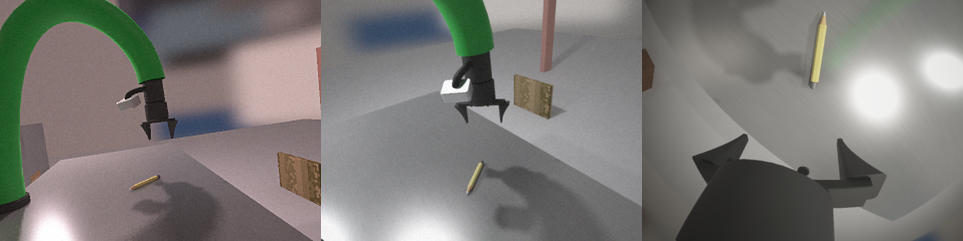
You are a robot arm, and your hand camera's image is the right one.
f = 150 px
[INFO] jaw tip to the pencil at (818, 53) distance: 115 millimeters
